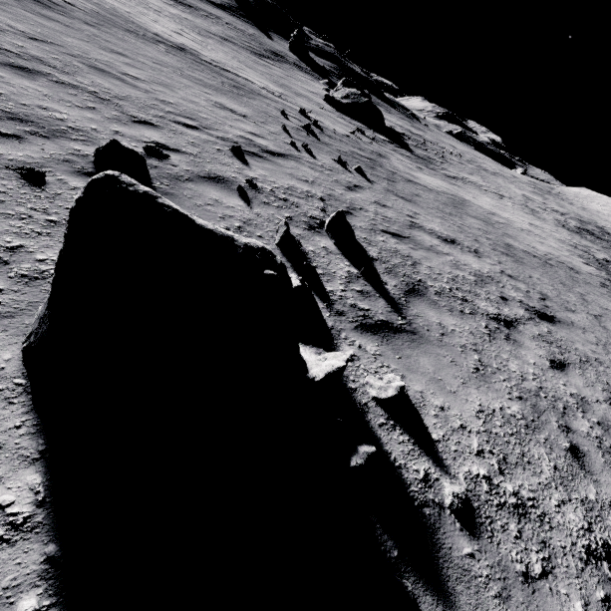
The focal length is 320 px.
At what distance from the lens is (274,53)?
43.8 metres

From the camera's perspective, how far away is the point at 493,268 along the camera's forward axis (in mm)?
9036

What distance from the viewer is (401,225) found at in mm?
8464

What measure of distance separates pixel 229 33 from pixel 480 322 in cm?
4927

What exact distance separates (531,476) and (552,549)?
2.33 ft

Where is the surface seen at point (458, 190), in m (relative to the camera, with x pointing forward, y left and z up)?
(19.33, -9.31, 6.92)

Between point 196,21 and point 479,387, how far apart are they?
150 ft

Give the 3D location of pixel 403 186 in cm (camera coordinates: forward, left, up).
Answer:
(1264, -388, 468)

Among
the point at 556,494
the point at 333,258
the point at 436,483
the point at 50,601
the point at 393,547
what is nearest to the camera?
the point at 50,601

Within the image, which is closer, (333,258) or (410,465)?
(410,465)

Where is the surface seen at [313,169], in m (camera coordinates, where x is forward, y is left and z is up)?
(9.05, -0.24, 3.82)

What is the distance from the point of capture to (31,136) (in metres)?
4.33

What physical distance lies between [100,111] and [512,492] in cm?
839

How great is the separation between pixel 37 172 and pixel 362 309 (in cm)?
425

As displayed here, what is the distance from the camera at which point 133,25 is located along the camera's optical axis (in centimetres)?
1481

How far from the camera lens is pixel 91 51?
8700 millimetres

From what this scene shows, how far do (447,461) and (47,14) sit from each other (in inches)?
598

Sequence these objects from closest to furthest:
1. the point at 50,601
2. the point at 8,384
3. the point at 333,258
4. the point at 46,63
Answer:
the point at 50,601
the point at 8,384
the point at 333,258
the point at 46,63

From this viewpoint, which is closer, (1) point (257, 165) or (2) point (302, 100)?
(1) point (257, 165)

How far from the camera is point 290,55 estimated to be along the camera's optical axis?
1944 inches

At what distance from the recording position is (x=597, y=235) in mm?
32661

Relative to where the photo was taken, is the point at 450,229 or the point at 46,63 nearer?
the point at 46,63

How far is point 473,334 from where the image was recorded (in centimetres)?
534
